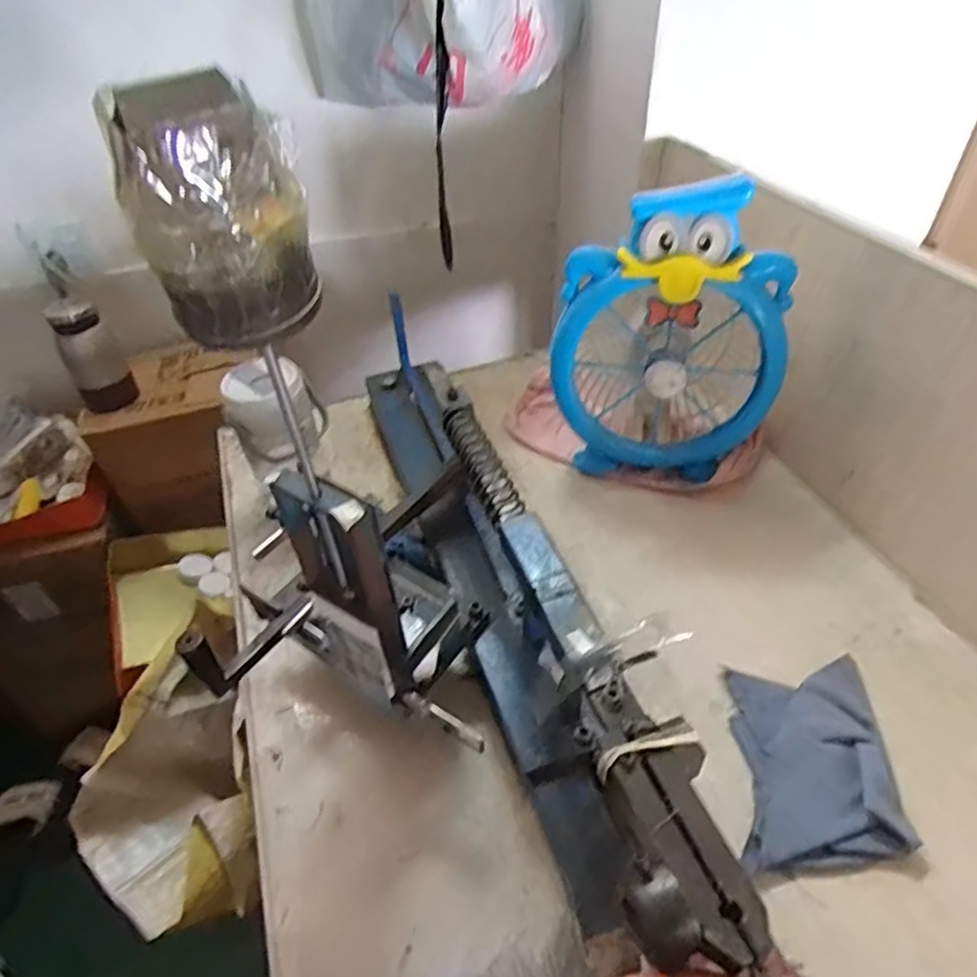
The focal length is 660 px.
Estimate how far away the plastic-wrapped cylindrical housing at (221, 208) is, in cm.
24.6
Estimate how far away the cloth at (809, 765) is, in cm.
50.2
